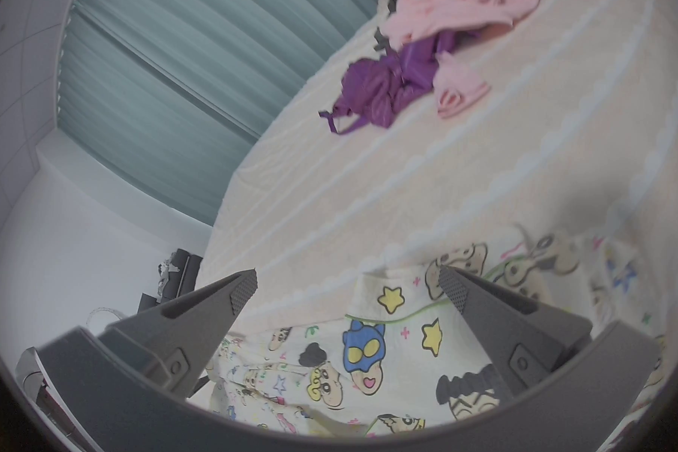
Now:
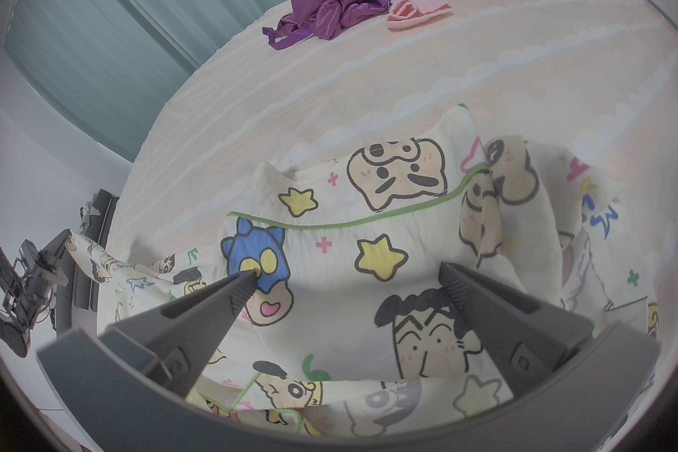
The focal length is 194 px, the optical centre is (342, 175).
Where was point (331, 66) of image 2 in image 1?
[398, 162]
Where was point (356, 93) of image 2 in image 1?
[428, 194]
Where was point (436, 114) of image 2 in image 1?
[495, 215]
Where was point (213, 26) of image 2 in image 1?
[264, 99]
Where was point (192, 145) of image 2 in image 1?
[283, 228]
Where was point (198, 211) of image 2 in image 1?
[309, 294]
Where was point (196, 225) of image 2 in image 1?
[309, 305]
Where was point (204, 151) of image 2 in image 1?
[299, 238]
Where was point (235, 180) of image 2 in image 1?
[340, 270]
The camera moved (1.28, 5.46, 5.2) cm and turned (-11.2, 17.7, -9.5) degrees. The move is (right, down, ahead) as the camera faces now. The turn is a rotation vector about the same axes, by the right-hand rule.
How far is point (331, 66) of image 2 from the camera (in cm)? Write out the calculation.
Match in image 1: (398, 162)
Lens distortion: too large to triangulate
Estimated depth: about 18.1 cm
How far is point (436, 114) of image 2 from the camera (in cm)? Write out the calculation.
Match in image 1: (495, 215)
Lens distortion: too large to triangulate
Estimated depth: about 10.7 cm
